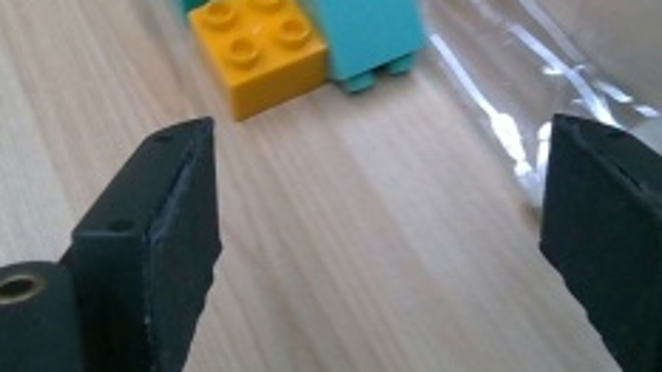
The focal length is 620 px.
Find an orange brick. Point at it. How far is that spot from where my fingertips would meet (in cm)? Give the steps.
Where the fingertips would meet: pixel (380, 153), depth ≈ 11.2 cm
Orange brick: pixel (262, 46), depth ≈ 18.0 cm
Forward = object depth - fingertip depth = 18.0 - 11.2 = 6.8 cm
Right of the fingertips ≈ -2.9 cm
Down from the fingertips ≈ -2.7 cm
Distance = √(forward² + right² + down²) = √(6.8² + (-2.9)² + (-2.7)²) = 7.9 cm
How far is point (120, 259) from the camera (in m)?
0.07
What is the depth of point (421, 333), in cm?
15.8
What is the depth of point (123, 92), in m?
0.19
